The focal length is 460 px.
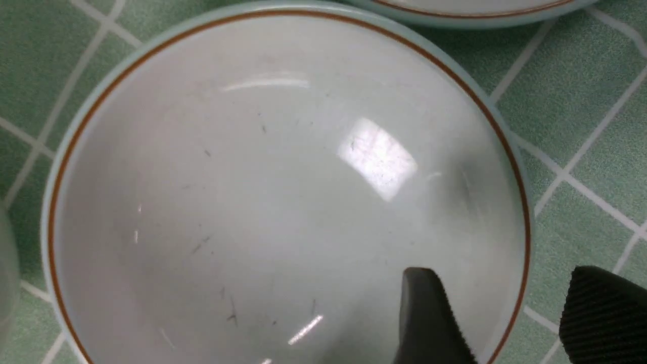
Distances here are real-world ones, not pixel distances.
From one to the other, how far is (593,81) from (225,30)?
121 millimetres

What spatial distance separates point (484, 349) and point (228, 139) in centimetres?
12.0

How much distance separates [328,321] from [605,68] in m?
0.129

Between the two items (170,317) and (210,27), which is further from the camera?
(170,317)

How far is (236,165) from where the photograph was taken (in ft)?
0.506

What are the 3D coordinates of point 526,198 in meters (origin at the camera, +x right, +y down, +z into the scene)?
(0.070, 0.004, 0.160)

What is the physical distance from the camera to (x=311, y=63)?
146 millimetres

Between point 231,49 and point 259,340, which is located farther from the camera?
point 259,340

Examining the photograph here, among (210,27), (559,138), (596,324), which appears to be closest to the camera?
(596,324)

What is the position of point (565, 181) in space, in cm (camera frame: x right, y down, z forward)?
(8.4, -0.2, 16.1)

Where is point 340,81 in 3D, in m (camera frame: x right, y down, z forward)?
(0.005, -0.035, 0.149)

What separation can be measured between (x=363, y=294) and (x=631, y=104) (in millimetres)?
113

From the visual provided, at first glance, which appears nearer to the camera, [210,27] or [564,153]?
[210,27]

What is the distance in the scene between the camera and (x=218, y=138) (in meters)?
0.152

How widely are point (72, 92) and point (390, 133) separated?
10.4 cm

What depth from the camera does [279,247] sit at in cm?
16.1

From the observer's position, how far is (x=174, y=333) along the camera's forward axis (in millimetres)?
166

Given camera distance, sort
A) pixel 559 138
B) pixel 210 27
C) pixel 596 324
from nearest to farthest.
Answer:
pixel 596 324, pixel 210 27, pixel 559 138

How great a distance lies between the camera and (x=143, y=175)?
154 millimetres

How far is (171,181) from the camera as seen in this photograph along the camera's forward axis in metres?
0.154

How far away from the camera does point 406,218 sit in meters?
0.161

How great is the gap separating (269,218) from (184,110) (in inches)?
1.79

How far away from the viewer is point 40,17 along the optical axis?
0.141 metres
